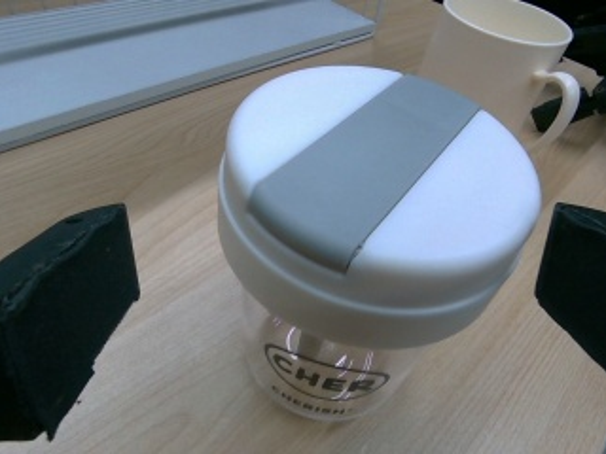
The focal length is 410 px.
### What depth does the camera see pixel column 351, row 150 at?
About 103 mm.

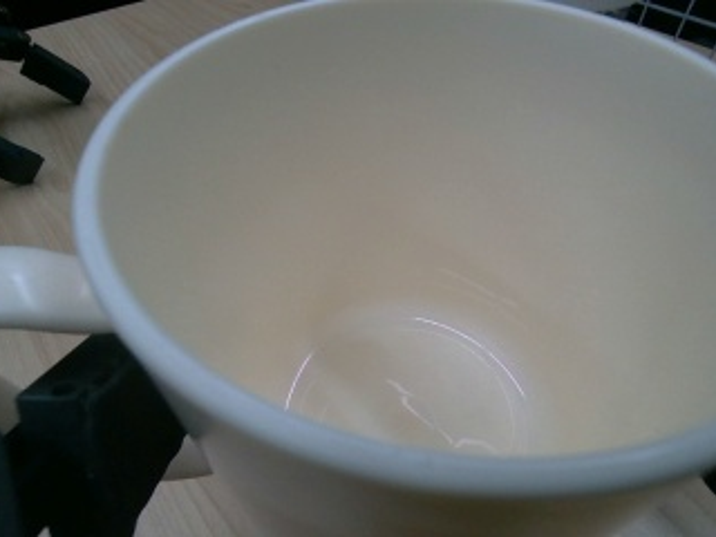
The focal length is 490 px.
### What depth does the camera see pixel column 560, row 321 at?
About 128 mm.

